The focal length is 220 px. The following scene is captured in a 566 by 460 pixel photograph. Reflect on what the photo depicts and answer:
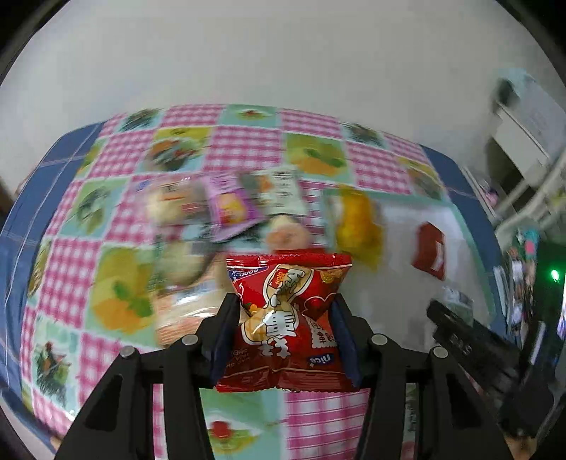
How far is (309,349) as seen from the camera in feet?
0.284

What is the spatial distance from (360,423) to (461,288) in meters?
0.267

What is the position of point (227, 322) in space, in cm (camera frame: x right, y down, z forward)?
(-2.4, 3.5, 9.0)

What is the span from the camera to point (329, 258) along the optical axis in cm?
10.9

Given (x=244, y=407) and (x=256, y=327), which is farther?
(x=244, y=407)

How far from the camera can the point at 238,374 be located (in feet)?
0.284

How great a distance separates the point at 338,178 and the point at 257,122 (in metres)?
0.193

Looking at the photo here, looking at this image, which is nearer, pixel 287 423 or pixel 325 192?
pixel 287 423

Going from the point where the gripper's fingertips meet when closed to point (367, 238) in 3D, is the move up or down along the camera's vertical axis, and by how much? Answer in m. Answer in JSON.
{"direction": "up", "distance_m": 0.040}

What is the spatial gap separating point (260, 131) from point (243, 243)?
0.231m

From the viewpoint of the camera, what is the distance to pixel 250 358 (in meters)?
0.088

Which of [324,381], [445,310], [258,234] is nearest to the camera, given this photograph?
[324,381]

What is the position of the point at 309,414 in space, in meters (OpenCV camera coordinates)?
(0.028, 0.172, 0.168)

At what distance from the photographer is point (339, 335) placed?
0.090 m

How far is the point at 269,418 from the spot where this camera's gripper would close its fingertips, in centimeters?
14.0

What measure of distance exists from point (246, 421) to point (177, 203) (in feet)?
0.807

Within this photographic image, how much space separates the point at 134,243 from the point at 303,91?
42.7 centimetres

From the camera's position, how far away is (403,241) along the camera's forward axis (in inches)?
11.50

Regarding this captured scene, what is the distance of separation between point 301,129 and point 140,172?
0.304 m

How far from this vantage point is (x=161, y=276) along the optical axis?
0.671 feet

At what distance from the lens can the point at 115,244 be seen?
0.229 meters

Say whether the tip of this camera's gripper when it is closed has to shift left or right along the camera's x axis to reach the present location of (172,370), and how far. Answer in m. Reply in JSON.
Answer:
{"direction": "left", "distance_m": 0.037}

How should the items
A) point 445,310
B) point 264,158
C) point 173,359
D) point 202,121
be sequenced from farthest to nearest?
1. point 202,121
2. point 264,158
3. point 445,310
4. point 173,359

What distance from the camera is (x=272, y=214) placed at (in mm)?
270

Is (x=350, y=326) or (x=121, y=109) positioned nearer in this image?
(x=350, y=326)

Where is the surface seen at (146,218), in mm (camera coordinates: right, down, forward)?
(-185, -33, 255)

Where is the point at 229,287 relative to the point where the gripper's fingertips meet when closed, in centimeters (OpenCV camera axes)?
(-4.3, 0.1, 4.1)
